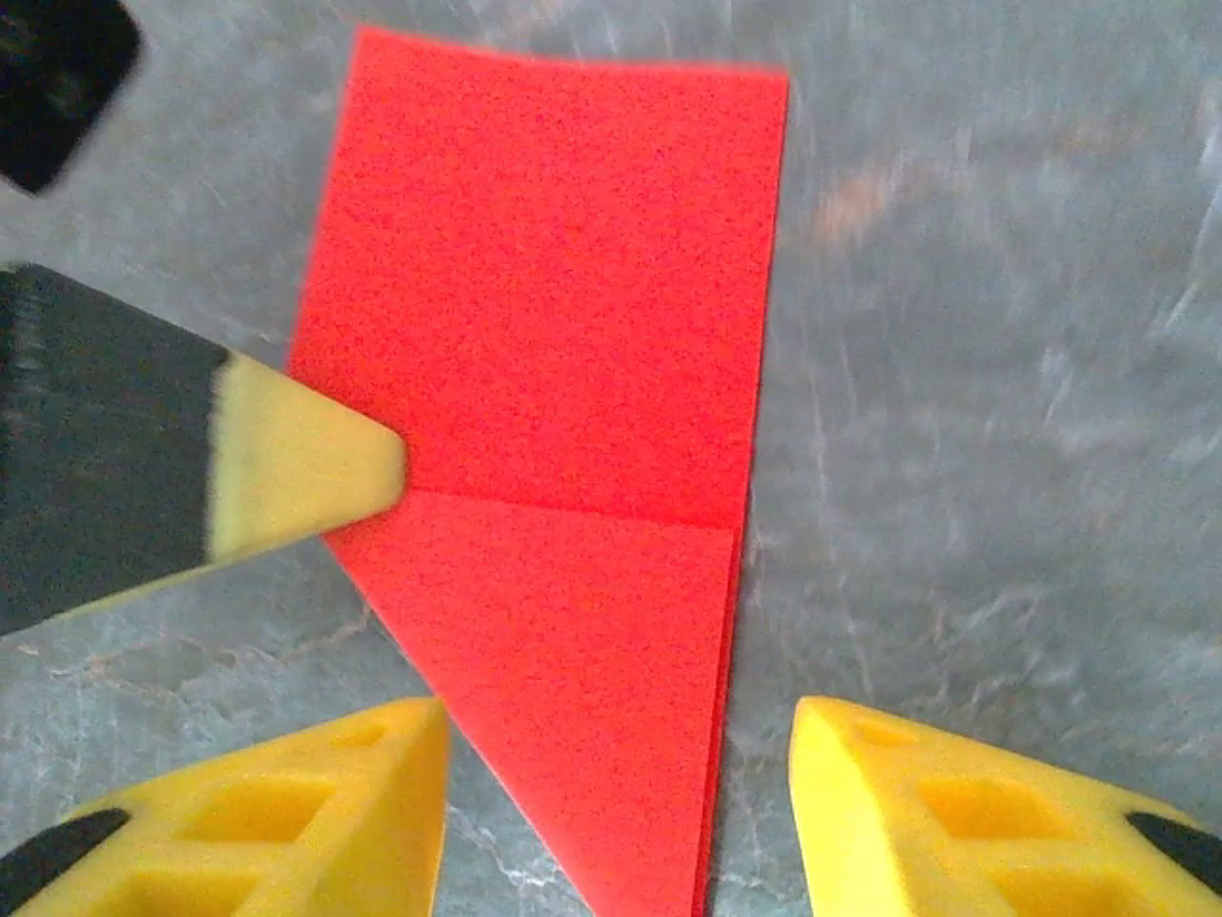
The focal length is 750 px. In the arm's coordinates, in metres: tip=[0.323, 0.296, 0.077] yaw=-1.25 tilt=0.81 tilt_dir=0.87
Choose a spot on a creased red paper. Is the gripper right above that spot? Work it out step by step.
Creased red paper: at (573, 287)
Going straight down, the gripper lands at: (771, 690)
Error right in the image ~ -0.038 m
Error up in the image ~ 0.088 m
Image right, in the arm's axes = (cos(yaw), sin(yaw)) = (cos(-1.25), sin(-1.25)) = (0.315, -0.949)
Image up, in the arm's axes = (-sin(yaw), cos(yaw)) = (0.949, 0.315)
Move = error right * image right + error up * image up = -0.038 * (0.315, -0.949) + 0.088 * (0.949, 0.315) = (0.072, 0.064) m
Goal = tip + move = (0.323, 0.296) + (0.072, 0.064) = (0.395, 0.360) m
Distance to move = sqrt(0.072**2 + 0.064**2) = 0.096 m
Lined up (within 0.02 m)? 0.096 >= 0.02, so no
